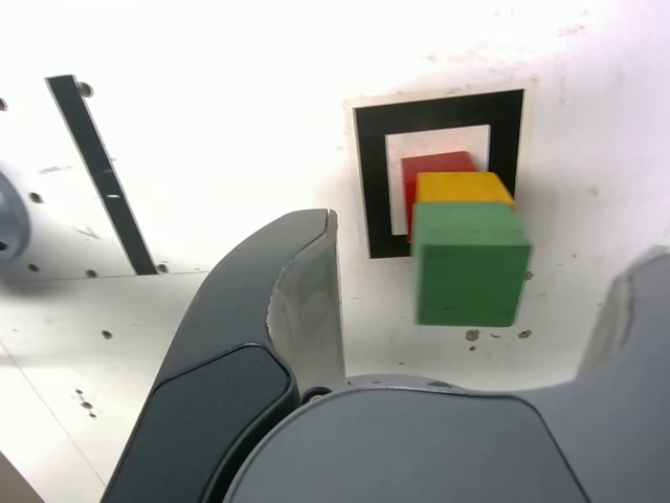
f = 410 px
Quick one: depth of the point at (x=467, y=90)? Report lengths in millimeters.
234 millimeters
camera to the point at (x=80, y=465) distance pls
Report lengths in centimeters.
49.4 centimeters
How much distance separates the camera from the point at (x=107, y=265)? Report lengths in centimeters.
32.8 centimeters
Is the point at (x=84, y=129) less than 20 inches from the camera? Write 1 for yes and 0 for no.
1
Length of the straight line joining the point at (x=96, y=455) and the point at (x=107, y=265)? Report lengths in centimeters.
29.0 centimeters
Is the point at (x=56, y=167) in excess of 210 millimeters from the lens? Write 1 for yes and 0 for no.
1
